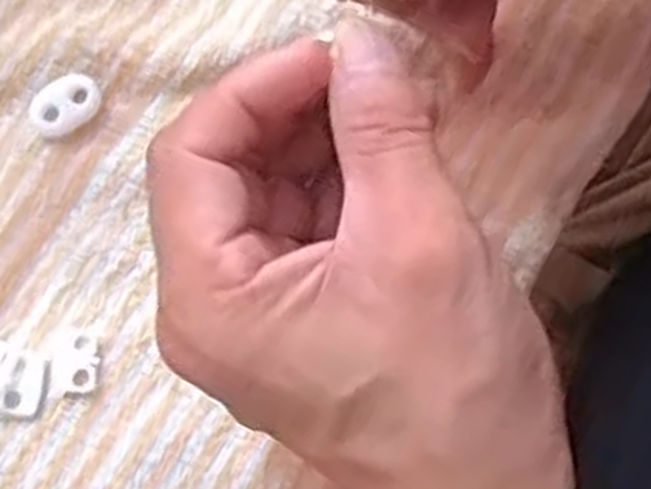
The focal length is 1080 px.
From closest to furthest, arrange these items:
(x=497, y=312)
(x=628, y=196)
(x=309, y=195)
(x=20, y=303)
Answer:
1. (x=497, y=312)
2. (x=309, y=195)
3. (x=20, y=303)
4. (x=628, y=196)

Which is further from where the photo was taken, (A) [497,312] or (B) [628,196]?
(B) [628,196]

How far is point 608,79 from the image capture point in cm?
33.8

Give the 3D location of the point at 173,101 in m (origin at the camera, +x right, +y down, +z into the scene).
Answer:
(-0.046, -0.044, 0.326)

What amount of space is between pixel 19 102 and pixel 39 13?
30 millimetres

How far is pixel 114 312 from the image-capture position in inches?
12.48

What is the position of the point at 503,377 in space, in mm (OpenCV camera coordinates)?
(37, 28, 230)

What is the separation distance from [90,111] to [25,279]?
5.4cm

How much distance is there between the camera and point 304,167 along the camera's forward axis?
0.914 ft

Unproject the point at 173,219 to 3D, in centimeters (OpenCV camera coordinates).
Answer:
(-3.4, -0.5, 23.6)

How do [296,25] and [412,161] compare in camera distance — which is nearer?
[412,161]

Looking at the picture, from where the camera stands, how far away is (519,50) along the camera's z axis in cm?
33.7

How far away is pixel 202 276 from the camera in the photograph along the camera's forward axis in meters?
0.23

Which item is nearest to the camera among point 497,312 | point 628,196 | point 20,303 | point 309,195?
point 497,312

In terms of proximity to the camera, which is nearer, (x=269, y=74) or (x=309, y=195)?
(x=269, y=74)

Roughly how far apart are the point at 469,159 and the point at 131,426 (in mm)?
128

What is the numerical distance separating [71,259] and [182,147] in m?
0.10

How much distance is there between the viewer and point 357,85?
24.8 centimetres

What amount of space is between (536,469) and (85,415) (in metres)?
0.14

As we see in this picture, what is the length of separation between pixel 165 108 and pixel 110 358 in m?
0.08

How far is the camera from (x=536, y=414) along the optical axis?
23.3 cm

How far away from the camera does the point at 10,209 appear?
32.0 centimetres

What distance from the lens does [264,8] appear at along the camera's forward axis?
331mm
